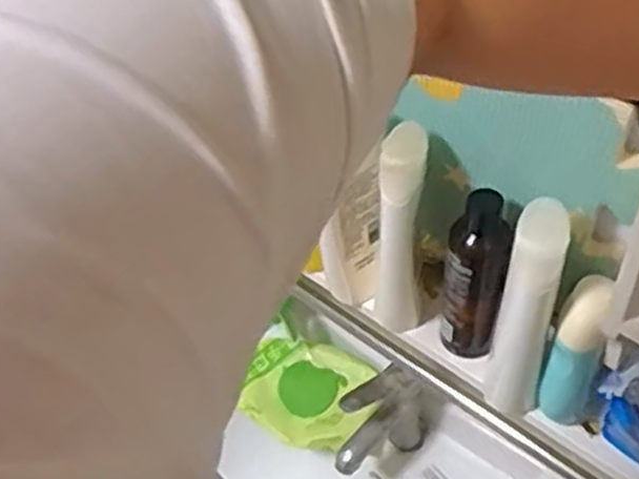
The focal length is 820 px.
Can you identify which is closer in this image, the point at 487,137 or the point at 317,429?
the point at 487,137

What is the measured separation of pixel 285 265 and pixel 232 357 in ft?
0.086

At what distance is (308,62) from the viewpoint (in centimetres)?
19.2

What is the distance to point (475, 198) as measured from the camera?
66.9 centimetres

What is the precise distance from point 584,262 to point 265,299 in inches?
20.89

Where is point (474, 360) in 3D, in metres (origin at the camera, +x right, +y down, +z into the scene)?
(0.149, 0.117, 0.792)

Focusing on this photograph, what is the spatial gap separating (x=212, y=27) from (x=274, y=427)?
0.963m

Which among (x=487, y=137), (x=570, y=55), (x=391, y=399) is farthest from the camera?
(x=391, y=399)

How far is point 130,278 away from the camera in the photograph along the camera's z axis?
16.3cm

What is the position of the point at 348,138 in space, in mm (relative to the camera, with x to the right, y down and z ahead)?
(7, -25, 205)

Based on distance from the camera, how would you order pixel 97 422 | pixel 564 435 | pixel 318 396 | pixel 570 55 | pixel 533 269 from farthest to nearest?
pixel 318 396
pixel 564 435
pixel 533 269
pixel 570 55
pixel 97 422

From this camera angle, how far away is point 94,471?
0.164 meters

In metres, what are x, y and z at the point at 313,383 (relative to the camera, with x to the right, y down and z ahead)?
(-0.008, 0.194, 1.109)

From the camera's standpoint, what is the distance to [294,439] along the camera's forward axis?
108.2 cm

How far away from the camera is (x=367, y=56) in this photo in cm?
20.4

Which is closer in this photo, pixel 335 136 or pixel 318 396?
pixel 335 136

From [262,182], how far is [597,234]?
1.791 ft

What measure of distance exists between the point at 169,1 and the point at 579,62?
0.444ft

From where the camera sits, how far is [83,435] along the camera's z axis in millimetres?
163

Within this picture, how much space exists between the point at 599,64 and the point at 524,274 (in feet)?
1.201

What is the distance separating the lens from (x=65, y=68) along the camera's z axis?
0.163 m

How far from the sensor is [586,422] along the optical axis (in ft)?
2.376

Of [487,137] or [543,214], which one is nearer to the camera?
[543,214]
